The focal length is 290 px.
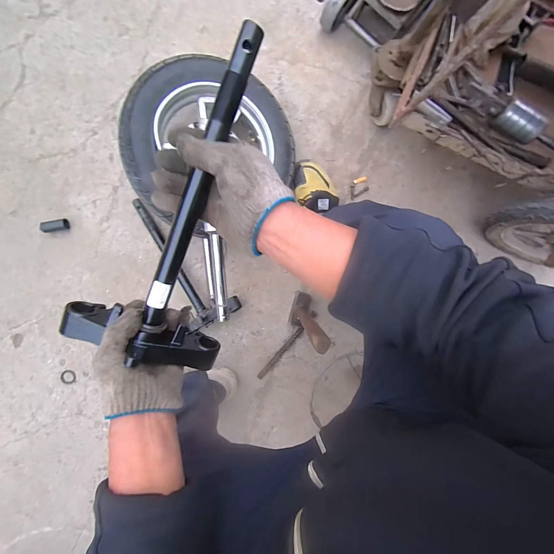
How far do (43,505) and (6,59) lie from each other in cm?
123.7

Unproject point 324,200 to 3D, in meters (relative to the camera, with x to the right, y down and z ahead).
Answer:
(0.110, -0.177, 0.665)

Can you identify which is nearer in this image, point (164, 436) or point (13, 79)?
point (164, 436)

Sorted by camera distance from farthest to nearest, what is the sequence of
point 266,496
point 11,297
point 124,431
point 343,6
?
point 11,297 → point 343,6 → point 266,496 → point 124,431

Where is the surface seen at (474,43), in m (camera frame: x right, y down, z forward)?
(0.246, -0.289, 0.355)

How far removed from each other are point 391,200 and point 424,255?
0.586 metres

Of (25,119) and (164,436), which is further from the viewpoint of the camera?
(25,119)

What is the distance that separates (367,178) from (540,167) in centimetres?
35.7

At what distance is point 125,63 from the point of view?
0.745m

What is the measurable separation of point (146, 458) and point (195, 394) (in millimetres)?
343

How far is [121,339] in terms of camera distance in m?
0.303

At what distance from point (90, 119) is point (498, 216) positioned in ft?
3.368

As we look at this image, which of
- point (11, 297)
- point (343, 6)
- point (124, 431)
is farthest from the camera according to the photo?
point (11, 297)

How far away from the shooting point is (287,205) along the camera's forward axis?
0.273m

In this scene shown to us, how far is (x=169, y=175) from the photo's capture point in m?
0.299

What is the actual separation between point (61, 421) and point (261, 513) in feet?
2.406

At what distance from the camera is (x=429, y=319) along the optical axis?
0.810ft

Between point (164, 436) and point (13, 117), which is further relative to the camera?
point (13, 117)

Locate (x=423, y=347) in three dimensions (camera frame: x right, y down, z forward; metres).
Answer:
(0.135, 0.064, 0.263)

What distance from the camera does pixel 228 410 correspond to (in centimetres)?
79.2

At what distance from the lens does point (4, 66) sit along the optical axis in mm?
714

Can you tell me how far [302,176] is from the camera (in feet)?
2.420

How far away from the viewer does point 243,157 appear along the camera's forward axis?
0.253m
